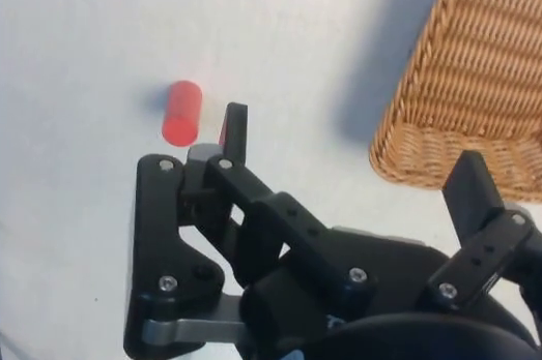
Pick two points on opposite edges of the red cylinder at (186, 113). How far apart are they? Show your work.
Actual size ≈ 2.6 cm
Edges: (166, 110), (199, 116)
Size in the image = √((199 − 166)² + (116 − 110)²) = 34 px
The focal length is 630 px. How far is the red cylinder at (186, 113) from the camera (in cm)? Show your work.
Distance from the camera = focal length × actual size / size in the image = 630 × 2.6 / 34 = 48.2 cm
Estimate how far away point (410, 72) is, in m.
0.463
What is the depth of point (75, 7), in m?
0.500
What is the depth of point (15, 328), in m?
0.764
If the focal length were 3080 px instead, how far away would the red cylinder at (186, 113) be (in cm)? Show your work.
Distance from the camera = focal length × actual size / size in the image = 3080 × 2.6 / 34 = 235.5 cm
